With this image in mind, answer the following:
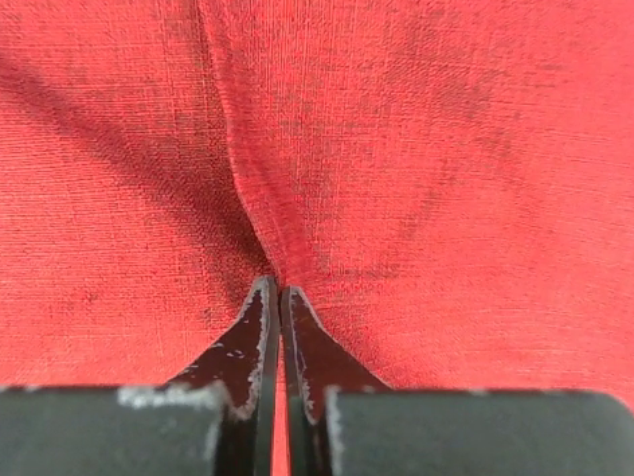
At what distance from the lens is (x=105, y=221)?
155 millimetres

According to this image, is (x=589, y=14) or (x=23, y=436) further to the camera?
(x=589, y=14)

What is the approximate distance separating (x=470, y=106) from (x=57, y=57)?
0.125 m

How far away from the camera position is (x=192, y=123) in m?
0.153

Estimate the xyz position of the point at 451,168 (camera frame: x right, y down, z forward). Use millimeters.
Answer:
(43, -22, 172)

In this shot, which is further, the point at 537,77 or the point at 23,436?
the point at 537,77

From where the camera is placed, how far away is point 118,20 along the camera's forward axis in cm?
14.3

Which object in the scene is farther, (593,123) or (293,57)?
(593,123)

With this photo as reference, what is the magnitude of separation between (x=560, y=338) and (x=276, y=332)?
0.439 ft

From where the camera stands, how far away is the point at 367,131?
0.535 feet

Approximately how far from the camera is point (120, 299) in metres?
0.162

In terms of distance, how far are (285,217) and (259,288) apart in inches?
1.29

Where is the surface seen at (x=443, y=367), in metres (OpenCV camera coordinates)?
(0.045, 0.046, 0.189)

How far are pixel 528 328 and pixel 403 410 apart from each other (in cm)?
17.5

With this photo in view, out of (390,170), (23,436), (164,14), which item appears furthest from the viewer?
(390,170)

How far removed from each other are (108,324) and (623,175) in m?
0.179

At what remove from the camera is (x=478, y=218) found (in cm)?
17.8

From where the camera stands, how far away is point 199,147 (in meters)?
0.155

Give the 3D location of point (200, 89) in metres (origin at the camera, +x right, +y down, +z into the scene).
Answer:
(-0.034, -0.043, 0.151)

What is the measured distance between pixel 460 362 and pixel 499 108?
0.088 metres

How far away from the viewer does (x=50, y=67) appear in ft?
0.466

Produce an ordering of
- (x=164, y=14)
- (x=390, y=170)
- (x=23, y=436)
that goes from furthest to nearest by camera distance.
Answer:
(x=390, y=170) → (x=164, y=14) → (x=23, y=436)

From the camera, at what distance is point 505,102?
0.558 ft
